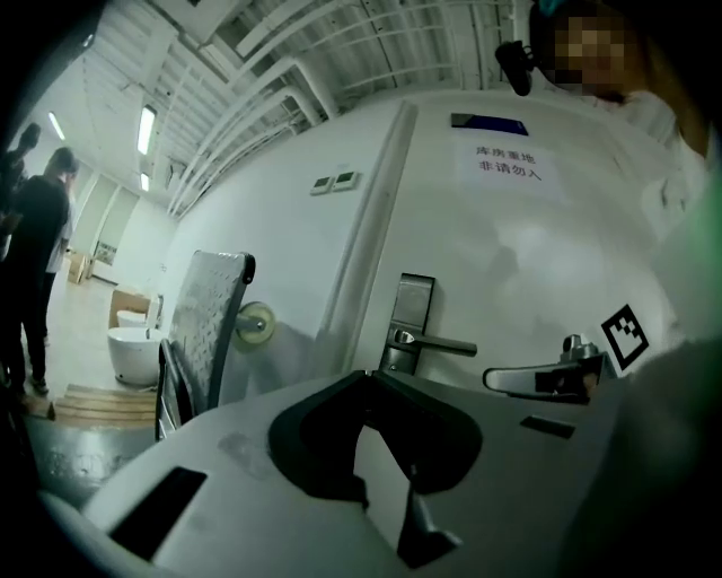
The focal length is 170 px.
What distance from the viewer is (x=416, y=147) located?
0.450m

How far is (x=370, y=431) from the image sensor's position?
11.50 inches

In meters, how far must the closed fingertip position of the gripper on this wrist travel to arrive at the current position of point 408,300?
0.239

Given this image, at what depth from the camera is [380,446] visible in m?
0.276

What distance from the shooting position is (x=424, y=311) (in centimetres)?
31.6

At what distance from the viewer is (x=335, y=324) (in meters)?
0.392

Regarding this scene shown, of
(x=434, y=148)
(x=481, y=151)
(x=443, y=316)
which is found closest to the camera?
(x=443, y=316)

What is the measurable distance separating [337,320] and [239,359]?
1.534 feet

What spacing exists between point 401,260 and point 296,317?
33.2 centimetres

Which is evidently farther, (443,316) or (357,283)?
(357,283)

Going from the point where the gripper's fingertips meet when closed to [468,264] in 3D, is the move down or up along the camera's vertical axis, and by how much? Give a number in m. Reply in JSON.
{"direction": "up", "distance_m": 0.103}

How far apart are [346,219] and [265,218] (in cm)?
47.8

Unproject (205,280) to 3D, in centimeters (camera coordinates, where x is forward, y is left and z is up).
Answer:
(41.7, 49.2, 2.6)

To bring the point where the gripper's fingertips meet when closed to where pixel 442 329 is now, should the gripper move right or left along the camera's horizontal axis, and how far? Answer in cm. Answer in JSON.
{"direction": "right", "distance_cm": 14.1}

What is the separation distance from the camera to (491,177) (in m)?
0.334

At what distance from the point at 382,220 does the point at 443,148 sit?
32.8cm

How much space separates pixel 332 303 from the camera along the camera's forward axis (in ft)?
1.337

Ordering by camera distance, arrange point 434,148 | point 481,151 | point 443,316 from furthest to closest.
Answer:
point 434,148 > point 481,151 > point 443,316

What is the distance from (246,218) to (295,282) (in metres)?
0.659

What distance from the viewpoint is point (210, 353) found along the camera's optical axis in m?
0.300

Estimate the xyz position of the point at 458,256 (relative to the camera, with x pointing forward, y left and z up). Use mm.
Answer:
(326, -196, 67)

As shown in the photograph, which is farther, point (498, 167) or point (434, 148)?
point (434, 148)

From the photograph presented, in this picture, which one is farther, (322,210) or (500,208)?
(322,210)

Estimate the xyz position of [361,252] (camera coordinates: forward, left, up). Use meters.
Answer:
(0.418, 0.007, 0.091)

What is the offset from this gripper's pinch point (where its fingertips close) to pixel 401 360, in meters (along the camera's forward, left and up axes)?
(0.194, -0.061, -0.083)

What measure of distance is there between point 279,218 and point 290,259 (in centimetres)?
25.5

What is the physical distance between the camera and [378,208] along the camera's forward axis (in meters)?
0.435
